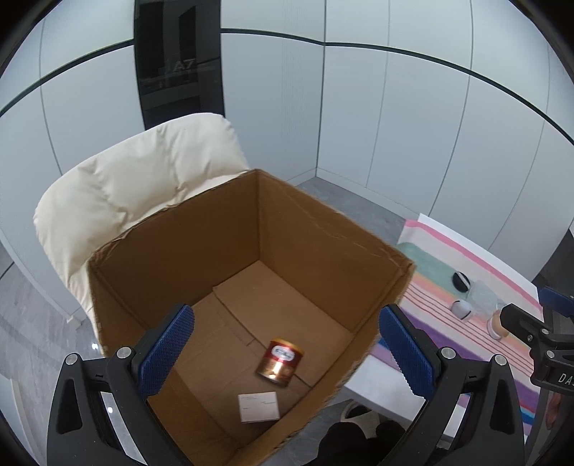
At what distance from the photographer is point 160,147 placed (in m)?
0.393

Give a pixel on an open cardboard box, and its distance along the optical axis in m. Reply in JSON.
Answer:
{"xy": [312, 229], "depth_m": 0.322}

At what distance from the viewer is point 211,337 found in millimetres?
349

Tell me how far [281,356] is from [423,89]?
1306mm

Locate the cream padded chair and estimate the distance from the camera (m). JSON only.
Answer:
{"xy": [144, 186], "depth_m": 0.380}

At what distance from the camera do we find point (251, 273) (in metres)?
0.455

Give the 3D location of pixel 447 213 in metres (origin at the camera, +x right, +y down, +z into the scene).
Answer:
(0.967, -0.172, 1.053)

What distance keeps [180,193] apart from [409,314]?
546 mm

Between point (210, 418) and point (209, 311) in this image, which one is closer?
point (210, 418)

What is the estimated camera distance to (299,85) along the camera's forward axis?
1059mm

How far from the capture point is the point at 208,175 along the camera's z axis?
1.532 feet

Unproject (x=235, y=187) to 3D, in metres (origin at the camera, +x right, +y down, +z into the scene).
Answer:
(-0.077, -0.083, 0.326)

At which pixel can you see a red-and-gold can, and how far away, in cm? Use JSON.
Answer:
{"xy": [281, 362], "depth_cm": 27.7}

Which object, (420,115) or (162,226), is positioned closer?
(162,226)

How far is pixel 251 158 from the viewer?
1129 mm

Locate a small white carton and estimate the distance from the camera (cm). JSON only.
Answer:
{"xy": [259, 406], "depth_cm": 23.2}

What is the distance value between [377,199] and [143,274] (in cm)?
142.9

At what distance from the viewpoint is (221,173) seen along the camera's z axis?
47.7 centimetres

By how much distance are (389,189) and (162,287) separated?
4.482 feet

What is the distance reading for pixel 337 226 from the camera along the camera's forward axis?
28.2 centimetres

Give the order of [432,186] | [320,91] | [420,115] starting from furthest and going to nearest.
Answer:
1. [320,91]
2. [432,186]
3. [420,115]
